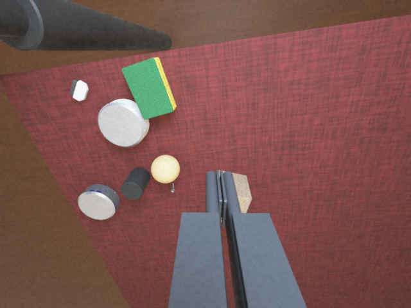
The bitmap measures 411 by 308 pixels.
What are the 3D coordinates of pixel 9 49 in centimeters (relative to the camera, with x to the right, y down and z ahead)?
(-120.3, -64.4, 119.9)

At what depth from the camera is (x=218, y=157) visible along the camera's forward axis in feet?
1.339

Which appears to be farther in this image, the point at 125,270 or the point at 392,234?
the point at 125,270

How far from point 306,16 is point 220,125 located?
3.564 feet

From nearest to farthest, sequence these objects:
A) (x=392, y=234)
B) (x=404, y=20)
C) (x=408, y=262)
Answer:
(x=404, y=20), (x=392, y=234), (x=408, y=262)

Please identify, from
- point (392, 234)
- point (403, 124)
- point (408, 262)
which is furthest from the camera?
point (408, 262)

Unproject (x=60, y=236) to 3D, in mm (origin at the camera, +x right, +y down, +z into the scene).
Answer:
(-1483, 845, 2003)

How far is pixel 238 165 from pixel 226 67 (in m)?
0.194

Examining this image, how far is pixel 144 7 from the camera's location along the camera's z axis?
1.066 m

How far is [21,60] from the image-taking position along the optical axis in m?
1.227

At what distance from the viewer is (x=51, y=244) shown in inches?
81.68

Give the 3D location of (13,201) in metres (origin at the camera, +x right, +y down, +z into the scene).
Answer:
(-1.773, 0.435, 1.803)

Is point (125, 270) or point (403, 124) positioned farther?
point (125, 270)

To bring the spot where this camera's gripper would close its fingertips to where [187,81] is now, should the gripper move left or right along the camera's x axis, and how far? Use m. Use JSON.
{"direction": "left", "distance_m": 0.041}

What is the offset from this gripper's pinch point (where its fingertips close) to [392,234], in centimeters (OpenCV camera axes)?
(45.2, 17.9, 35.2)

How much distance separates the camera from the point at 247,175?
426mm

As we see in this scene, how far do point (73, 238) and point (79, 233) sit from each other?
0.119m

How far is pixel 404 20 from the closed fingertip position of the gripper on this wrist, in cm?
38.6

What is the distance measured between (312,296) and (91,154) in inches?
30.55

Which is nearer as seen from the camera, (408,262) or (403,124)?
(403,124)

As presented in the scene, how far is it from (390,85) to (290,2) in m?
0.982

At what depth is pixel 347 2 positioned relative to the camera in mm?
1013

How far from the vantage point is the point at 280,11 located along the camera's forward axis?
3.428ft

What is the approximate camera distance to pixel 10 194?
5.797 ft

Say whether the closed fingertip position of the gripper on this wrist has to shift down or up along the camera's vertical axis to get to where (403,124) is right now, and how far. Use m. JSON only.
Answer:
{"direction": "up", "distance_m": 0.072}

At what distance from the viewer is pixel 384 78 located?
32.2 centimetres

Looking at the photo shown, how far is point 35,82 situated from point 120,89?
155 mm
